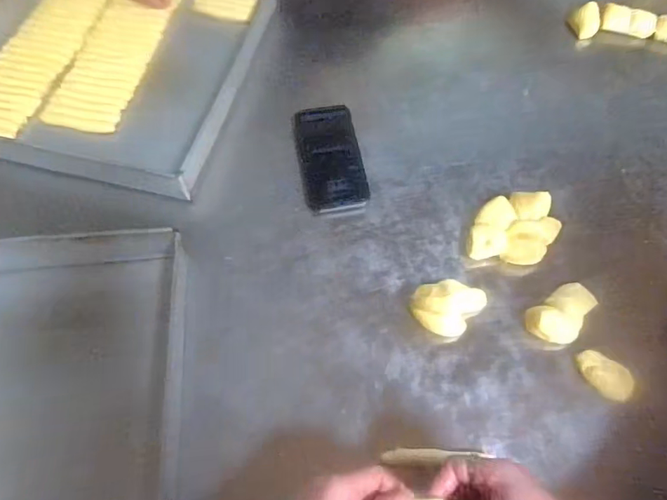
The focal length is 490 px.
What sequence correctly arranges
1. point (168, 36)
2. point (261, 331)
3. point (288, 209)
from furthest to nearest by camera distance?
point (168, 36), point (288, 209), point (261, 331)

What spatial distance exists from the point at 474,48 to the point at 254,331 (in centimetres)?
61.9

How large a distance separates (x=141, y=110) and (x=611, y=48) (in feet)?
2.384

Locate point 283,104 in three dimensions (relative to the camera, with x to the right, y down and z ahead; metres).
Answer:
(-0.074, -0.216, 0.724)

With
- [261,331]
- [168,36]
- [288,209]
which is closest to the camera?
[261,331]

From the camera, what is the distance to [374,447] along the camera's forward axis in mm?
505

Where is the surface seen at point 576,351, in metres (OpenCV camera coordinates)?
(0.270, 0.113, 0.545)

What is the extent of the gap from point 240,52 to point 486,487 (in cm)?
66.4

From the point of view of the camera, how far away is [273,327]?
0.570 metres

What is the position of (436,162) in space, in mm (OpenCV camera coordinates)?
(143, -122, 681)

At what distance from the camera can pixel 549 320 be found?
538 millimetres

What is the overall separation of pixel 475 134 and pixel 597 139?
0.168 meters

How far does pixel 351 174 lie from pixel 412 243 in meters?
0.125

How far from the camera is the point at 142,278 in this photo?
58.8 cm

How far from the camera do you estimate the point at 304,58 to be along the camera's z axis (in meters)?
0.762

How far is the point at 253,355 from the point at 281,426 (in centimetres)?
8.4

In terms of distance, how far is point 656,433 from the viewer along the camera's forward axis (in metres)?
0.488

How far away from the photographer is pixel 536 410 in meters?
0.525

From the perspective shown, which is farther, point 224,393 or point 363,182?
point 363,182

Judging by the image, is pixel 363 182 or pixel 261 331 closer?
pixel 261 331

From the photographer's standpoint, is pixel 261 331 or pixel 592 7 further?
pixel 592 7

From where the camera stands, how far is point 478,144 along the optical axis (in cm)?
70.6

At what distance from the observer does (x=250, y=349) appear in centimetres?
56.1
